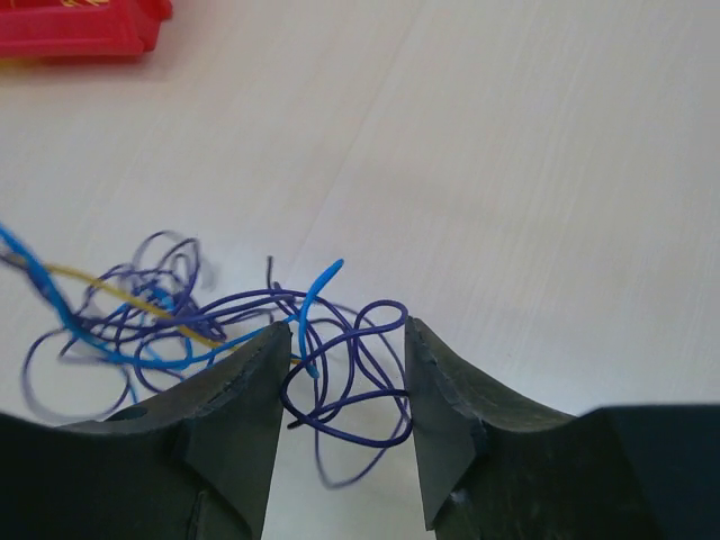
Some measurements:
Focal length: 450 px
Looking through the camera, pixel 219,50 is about 13 inches away.
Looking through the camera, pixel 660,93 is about 11 inches away.
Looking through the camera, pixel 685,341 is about 9 inches away.
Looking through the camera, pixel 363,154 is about 11 inches away.
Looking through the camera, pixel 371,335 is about 9 inches away.
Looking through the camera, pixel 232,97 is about 12 inches away.
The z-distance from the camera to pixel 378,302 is 10 inches.
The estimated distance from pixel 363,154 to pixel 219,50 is 6 inches.
